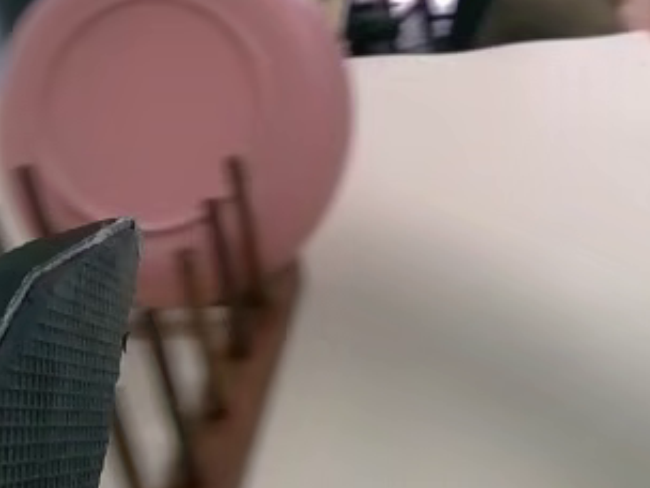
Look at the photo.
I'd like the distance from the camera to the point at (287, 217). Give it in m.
0.359 m
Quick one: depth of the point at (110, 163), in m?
0.344 m
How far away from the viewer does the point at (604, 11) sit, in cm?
86.3 cm
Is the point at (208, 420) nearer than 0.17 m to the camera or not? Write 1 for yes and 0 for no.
0
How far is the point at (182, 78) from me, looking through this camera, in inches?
13.4 in
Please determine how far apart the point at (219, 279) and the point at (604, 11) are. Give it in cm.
66.6 cm
